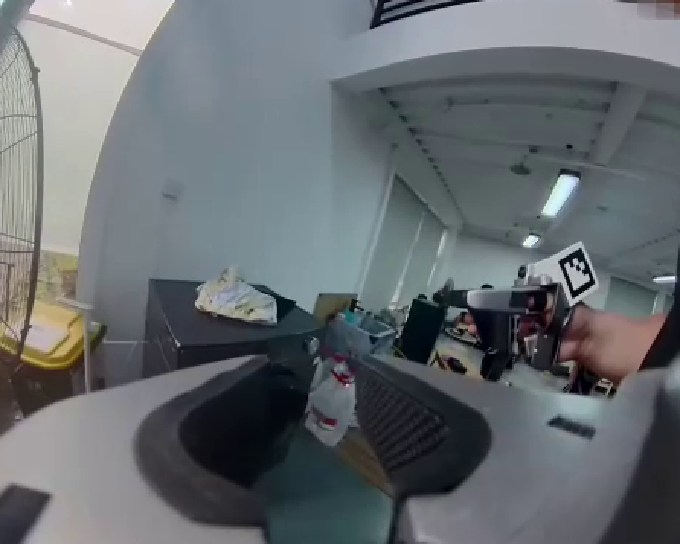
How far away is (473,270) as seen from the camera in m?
5.435

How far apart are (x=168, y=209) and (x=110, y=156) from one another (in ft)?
1.247

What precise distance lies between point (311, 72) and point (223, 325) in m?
1.726

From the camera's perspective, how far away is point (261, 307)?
877 mm

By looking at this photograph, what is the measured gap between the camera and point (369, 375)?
94 mm

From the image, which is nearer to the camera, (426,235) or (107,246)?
(107,246)

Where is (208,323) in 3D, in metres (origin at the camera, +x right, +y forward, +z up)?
(-0.402, 0.637, -0.169)

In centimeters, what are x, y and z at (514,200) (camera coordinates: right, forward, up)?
(292.5, 327.1, 110.5)

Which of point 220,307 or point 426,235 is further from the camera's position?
point 426,235

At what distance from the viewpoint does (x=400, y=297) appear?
437.8 centimetres

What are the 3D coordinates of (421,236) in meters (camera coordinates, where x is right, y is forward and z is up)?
(1.597, 4.365, 0.662)

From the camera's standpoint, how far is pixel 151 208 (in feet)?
2.824

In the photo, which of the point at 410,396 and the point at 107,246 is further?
the point at 107,246

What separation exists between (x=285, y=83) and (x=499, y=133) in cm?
206.0

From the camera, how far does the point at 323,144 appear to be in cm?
158.9

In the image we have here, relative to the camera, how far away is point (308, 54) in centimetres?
119.8

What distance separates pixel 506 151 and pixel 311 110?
7.179 ft

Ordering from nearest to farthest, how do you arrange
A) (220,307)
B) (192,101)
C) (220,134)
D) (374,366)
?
(374,366)
(220,307)
(192,101)
(220,134)

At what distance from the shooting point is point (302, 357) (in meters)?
0.866

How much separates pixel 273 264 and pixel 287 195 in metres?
0.493

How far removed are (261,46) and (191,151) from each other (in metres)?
0.813

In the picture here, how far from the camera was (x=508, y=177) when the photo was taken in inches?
104.13

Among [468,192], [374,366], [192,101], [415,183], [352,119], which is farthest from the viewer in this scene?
[468,192]
